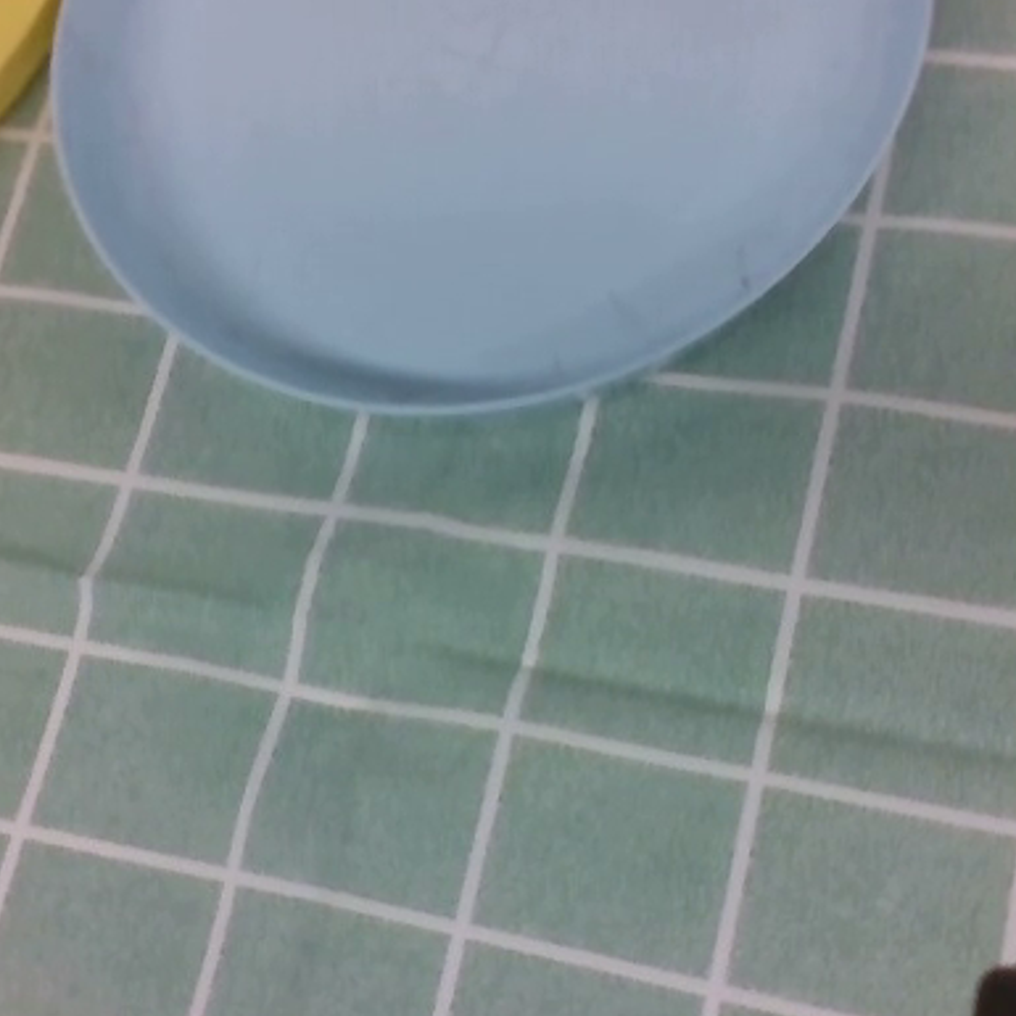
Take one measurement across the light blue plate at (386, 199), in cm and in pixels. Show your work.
True span ≈ 16.8 cm
Edges: (77, 200), (848, 200)
Span in pixels = 848 - 77 = 771 px
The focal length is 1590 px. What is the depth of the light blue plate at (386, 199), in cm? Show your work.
Distance from the camera = focal length * true span / span in pixels = 1590 * 16.8 / 771 = 34.6 cm
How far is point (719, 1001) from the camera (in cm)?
29.8
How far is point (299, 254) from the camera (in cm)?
36.2
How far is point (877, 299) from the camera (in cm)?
33.1
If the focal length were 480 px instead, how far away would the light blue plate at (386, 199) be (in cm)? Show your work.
Distance from the camera = focal length * true span / span in pixels = 480 * 16.8 / 771 = 10.5 cm
